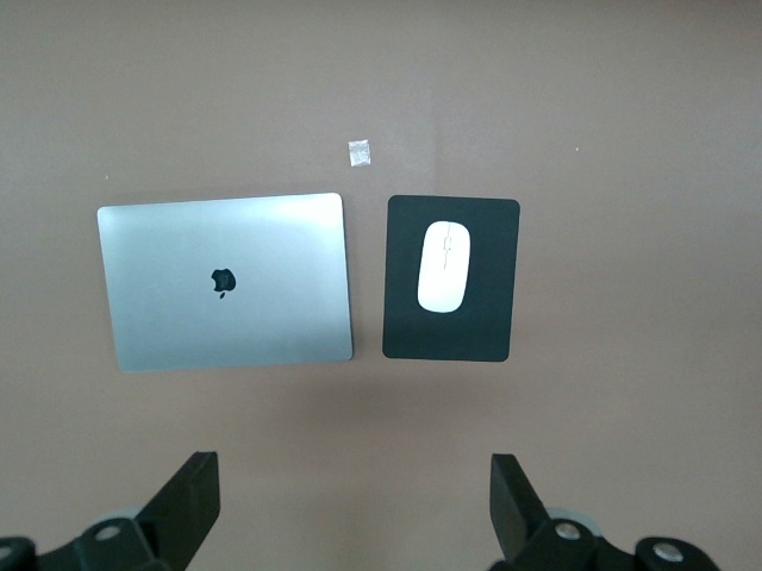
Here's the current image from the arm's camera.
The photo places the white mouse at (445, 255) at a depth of 57.6 cm.
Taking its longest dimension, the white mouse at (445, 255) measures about 11.5 cm.
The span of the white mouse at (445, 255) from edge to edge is 6.0 cm.
